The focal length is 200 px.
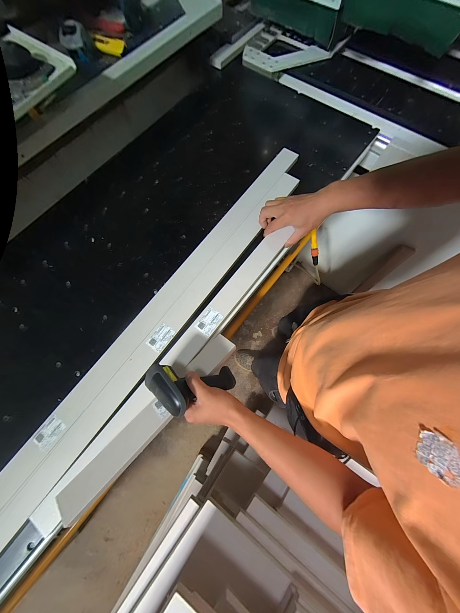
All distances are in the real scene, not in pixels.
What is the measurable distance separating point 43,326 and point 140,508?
4.283 ft

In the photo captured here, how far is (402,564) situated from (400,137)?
3.194 ft

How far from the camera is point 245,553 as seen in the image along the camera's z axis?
433 mm

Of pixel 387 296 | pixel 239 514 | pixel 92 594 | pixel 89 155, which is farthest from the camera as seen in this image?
pixel 92 594

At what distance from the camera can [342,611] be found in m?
0.42

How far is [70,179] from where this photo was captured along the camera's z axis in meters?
0.83

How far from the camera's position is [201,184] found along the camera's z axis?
0.60 metres

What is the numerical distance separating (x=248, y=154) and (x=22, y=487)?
96.9 cm

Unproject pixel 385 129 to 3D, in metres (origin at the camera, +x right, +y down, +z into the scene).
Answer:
(0.501, -0.568, 0.657)

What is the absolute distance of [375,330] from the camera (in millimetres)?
279

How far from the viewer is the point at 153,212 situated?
0.57 metres

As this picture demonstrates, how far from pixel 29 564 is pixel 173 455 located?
3.226ft

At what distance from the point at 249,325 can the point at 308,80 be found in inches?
47.20

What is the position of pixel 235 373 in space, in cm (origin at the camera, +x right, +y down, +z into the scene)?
(3.6, 45.1, 137.8)

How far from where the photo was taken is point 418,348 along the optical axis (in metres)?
0.22

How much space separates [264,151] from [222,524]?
1.01 meters

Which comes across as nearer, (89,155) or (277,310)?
(89,155)

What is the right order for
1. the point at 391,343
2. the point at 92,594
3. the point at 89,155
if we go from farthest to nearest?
1. the point at 92,594
2. the point at 89,155
3. the point at 391,343

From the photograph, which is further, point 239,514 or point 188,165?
point 188,165

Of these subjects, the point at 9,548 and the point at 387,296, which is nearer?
the point at 387,296

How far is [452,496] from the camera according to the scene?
0.508 feet

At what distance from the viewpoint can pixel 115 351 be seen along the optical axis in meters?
0.46

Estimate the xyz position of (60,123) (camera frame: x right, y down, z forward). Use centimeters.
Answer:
(-43.6, -47.1, 52.7)
